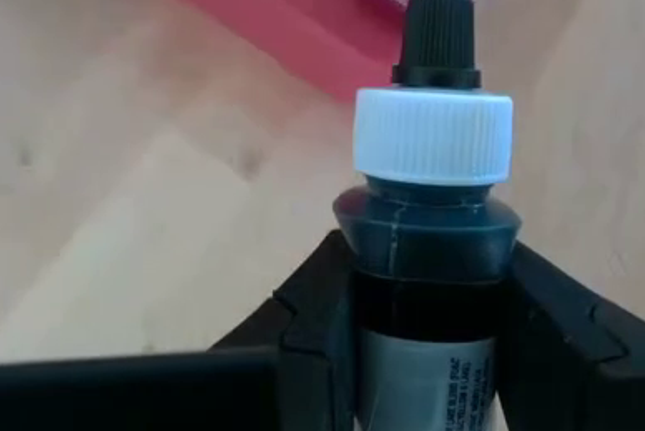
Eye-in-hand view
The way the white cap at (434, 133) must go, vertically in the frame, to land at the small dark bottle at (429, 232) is down.
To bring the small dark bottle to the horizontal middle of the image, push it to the left.
